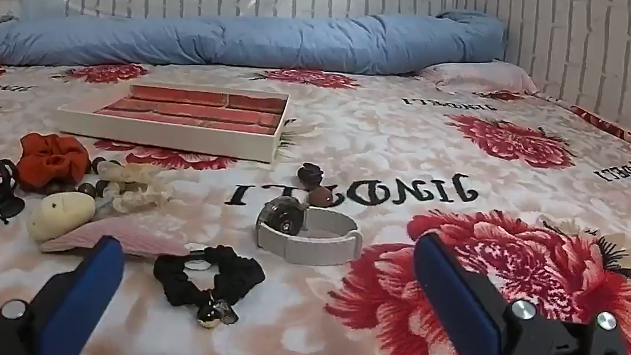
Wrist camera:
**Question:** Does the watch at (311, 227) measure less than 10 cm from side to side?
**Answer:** Yes.

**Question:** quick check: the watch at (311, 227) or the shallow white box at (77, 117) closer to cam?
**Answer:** Going with the watch.

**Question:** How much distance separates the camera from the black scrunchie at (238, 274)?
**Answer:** Roughly 20.8 cm from the viewpoint.

